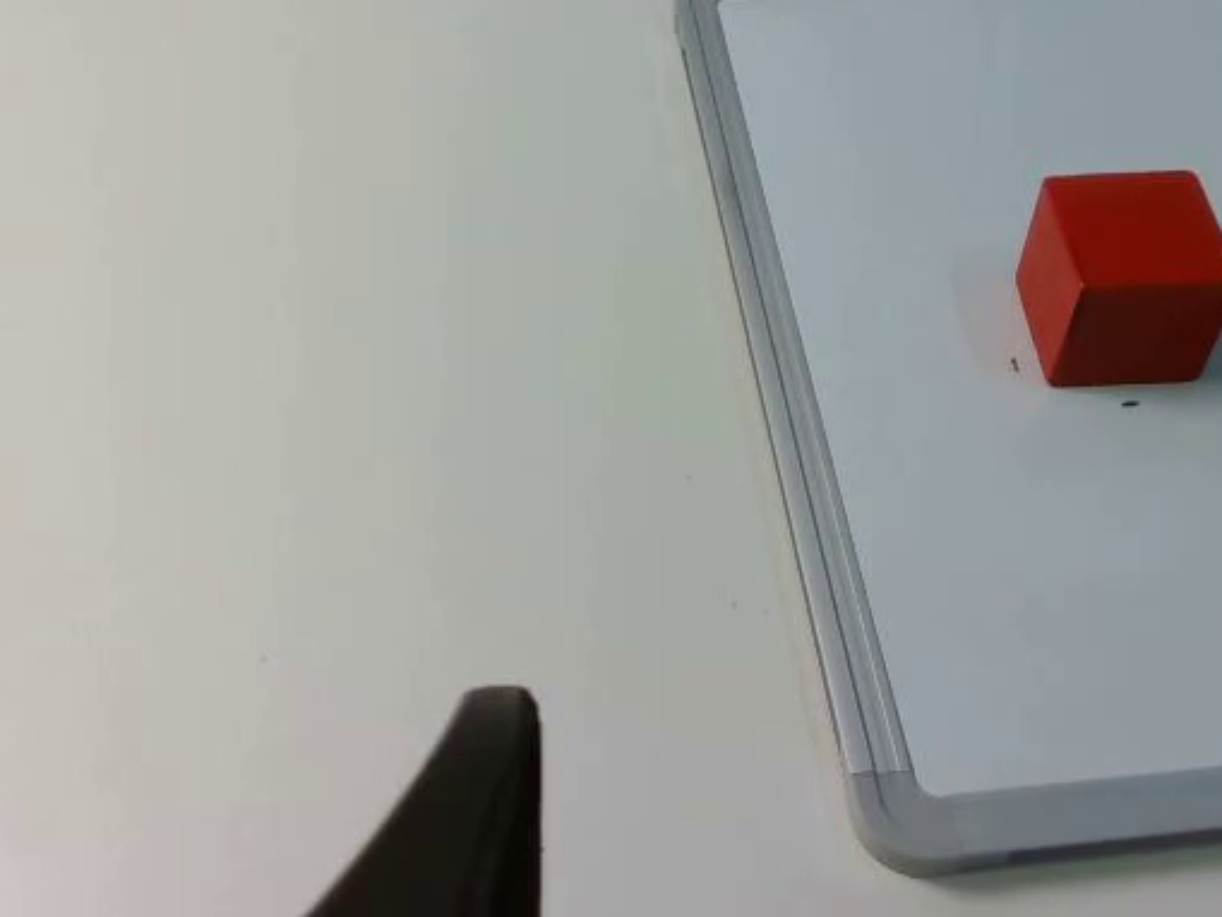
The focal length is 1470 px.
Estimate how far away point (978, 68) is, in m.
0.597
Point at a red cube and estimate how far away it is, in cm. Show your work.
Position in the image: (1129, 274)
Endpoints: (1124, 175), (1132, 383)
Size in pixels = √((1132 - 1124)² + (383 - 175)²) = 208 px
Real size ≈ 6.7 cm
Depth = focal length × real size / size in pixels = 1470 × 6.7 / 208 = 47.4 cm
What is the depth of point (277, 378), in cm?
49.8
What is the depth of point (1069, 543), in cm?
44.7
